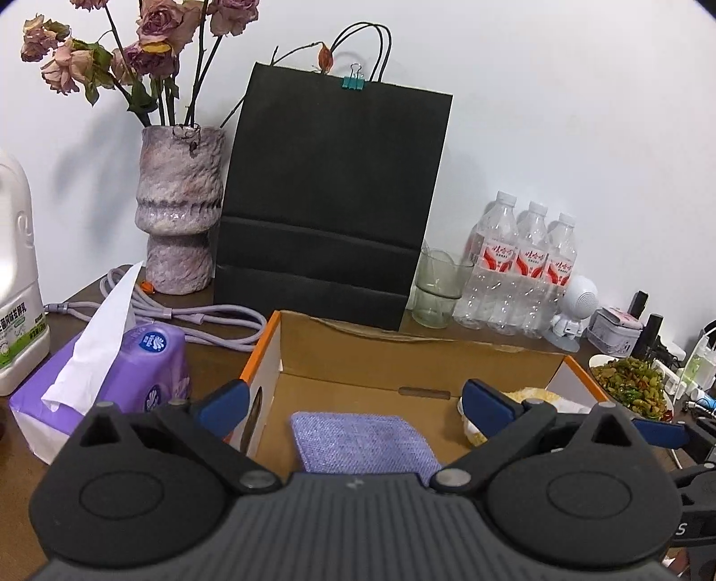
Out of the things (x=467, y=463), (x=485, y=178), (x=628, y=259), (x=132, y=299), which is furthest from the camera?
(x=628, y=259)

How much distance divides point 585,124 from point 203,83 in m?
0.657

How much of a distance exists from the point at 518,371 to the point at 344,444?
23.2cm

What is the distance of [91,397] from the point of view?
14.1cm

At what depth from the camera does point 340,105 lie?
14.02 inches

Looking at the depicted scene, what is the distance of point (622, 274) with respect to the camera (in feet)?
1.801

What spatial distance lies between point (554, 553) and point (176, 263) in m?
0.495

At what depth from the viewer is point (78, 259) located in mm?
524

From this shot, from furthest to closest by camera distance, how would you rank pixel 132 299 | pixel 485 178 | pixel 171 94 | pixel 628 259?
pixel 628 259, pixel 485 178, pixel 132 299, pixel 171 94

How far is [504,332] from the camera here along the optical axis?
54.9cm

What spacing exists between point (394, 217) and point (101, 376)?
1.144ft

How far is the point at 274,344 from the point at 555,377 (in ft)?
1.052

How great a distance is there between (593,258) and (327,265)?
52.0 cm

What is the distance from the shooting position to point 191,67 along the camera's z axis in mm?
396

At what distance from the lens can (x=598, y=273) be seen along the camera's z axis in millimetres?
549

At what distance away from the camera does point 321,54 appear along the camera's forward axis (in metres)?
0.358

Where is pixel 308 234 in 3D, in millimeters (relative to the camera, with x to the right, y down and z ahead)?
(-59, -82, 406)

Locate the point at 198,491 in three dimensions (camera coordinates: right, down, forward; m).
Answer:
(-0.030, 0.036, 0.051)

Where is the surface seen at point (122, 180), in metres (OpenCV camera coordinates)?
(-0.429, -0.220, 0.475)

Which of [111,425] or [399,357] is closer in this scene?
[111,425]

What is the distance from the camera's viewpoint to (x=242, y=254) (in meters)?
0.407

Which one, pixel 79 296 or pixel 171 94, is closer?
pixel 171 94

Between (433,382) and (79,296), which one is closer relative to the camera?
(433,382)
